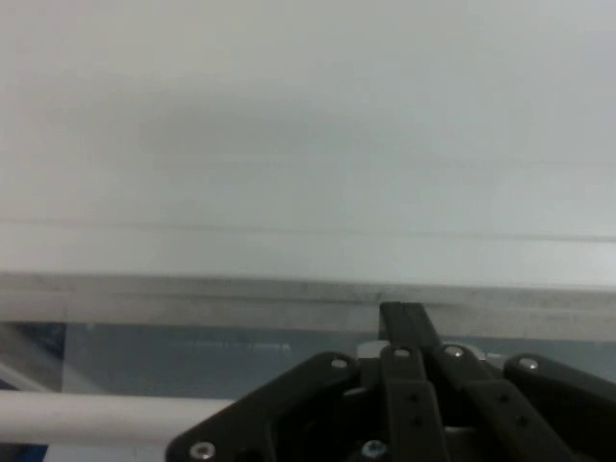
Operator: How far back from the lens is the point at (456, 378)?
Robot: 125 mm
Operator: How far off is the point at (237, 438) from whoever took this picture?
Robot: 104 mm
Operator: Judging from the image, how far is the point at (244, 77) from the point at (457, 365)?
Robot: 158 mm
